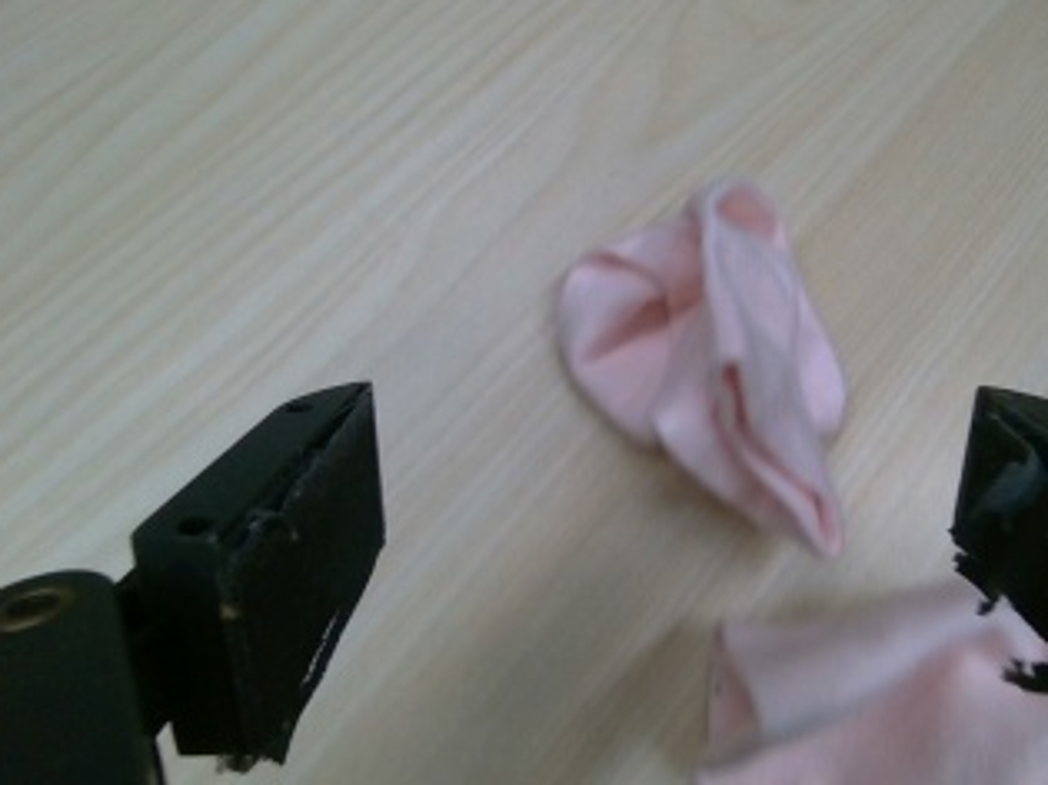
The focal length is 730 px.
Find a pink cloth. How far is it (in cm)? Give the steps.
Pixel: (697, 347)
Endpoints: (622, 430), (829, 348)
Size in the image = sqrt((829 - 622)^2 + (430 - 348)^2) = 223 px
Physical size: about 6.1 cm
Depth = focal length * physical size / size in the image = 730 * 6.1 / 223 = 20.0 cm
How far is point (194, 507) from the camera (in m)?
0.07
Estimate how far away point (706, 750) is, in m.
0.16
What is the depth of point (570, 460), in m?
0.18
